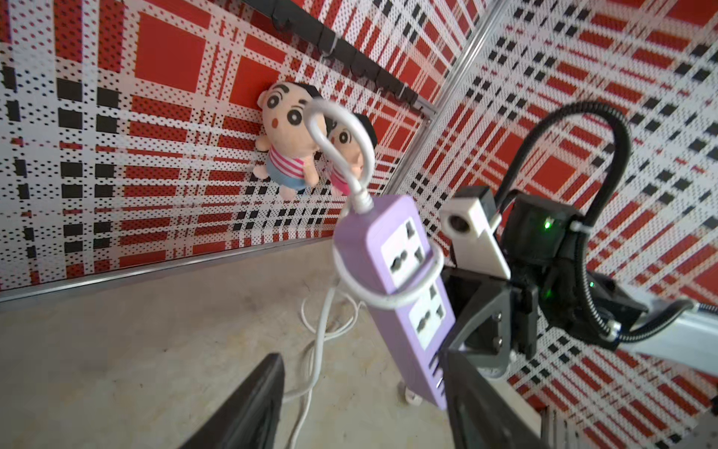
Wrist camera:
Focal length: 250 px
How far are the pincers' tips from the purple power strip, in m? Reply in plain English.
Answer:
approx 0.065 m
